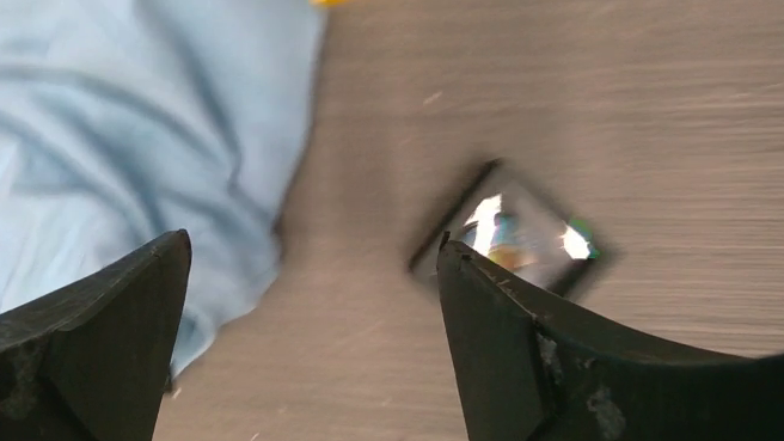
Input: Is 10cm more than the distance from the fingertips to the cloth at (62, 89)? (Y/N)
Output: N
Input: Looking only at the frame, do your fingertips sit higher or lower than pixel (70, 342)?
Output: higher
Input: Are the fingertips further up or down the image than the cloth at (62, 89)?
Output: down
